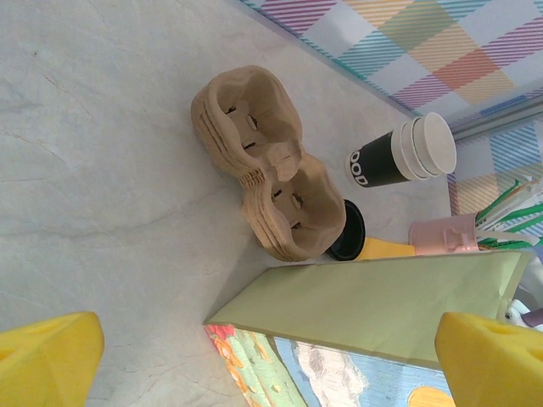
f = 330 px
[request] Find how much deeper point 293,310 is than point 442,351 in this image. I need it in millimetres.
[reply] 176 mm
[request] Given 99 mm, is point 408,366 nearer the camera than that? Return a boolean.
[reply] false
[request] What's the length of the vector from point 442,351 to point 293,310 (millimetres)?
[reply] 184 mm
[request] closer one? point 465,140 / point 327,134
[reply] point 327,134
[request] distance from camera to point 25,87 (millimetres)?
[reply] 292 mm
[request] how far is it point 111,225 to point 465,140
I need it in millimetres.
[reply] 852 mm
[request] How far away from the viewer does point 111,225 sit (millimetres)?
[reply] 313 mm
